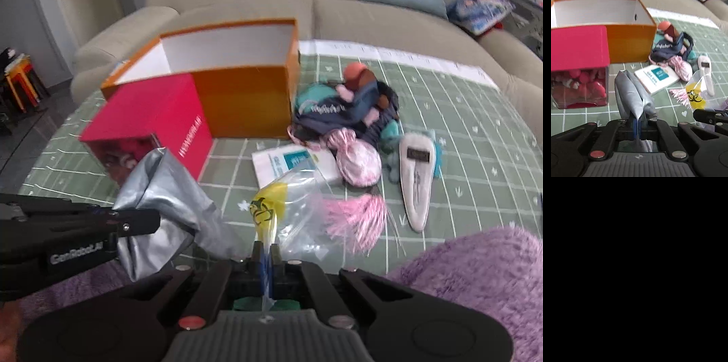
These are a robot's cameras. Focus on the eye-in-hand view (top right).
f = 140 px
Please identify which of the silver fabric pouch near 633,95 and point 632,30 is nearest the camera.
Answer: The silver fabric pouch near 633,95 is nearer the lens.
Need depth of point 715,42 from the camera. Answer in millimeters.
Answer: Estimated at 554 mm.
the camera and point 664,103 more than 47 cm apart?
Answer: No
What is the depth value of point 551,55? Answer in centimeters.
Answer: Approximately 18.4 cm.
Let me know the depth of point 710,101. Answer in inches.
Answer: Roughly 13.5 in from the viewpoint.
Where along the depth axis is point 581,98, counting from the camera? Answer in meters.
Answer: About 0.244 m from the camera.
